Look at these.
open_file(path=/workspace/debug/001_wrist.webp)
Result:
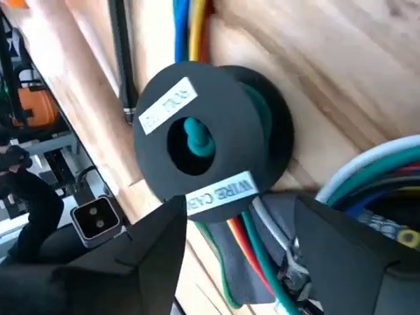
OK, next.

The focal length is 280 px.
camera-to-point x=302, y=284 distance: 12.3 cm
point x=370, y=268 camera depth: 6.4 cm
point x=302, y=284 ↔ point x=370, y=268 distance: 6.6 cm
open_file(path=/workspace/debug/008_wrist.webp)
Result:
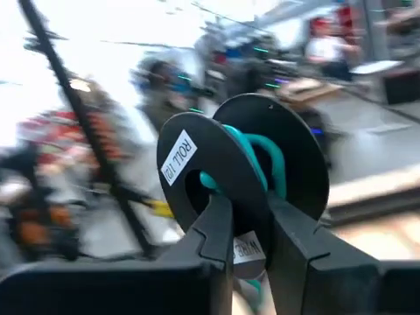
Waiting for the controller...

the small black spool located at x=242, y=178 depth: 8.9 cm
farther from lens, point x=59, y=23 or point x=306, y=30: point x=306, y=30
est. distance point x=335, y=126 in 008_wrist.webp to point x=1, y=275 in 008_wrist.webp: 407.2 cm
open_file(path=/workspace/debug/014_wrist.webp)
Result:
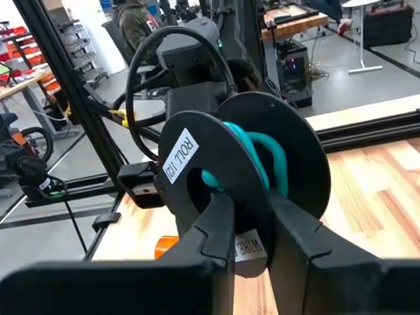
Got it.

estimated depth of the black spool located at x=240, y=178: 8.8 cm
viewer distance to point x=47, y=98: 349.2 cm
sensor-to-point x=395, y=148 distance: 55.1 cm
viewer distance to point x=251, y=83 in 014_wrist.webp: 34.2 cm
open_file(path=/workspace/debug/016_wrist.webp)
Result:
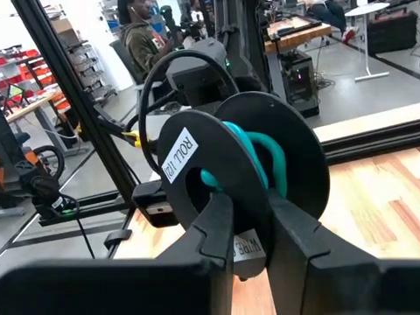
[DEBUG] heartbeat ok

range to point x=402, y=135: 59.1 cm
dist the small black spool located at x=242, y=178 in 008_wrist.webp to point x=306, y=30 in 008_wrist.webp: 523.4 cm
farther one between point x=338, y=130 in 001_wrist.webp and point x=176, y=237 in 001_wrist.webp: point x=338, y=130 in 001_wrist.webp
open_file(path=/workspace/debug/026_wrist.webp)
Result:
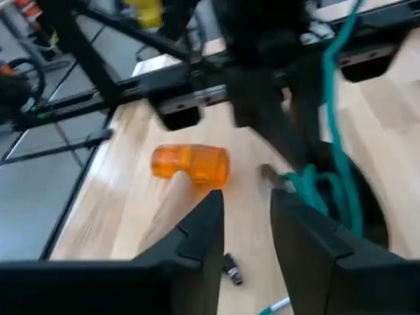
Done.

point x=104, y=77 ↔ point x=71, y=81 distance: 276.4 cm
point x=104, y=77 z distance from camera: 56.9 cm
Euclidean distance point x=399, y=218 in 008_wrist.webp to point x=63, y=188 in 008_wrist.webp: 388.8 cm
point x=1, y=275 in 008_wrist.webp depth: 277.1 cm
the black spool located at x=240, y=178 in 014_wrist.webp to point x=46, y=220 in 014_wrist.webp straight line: 239.8 cm
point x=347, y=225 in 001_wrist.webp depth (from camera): 7.5 cm
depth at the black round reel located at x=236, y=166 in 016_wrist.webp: 8.4 cm
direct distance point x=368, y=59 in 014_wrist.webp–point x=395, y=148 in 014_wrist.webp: 329.0 cm
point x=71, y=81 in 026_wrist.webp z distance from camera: 296.1 cm
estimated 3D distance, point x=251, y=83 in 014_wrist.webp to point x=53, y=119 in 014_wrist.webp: 372.6 cm
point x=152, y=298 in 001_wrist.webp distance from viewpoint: 6.5 cm
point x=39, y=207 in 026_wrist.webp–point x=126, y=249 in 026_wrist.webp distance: 165.2 cm
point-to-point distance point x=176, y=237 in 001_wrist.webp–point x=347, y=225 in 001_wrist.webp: 4.8 cm
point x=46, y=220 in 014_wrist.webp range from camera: 210.4 cm
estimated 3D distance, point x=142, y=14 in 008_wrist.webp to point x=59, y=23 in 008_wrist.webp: 114.2 cm
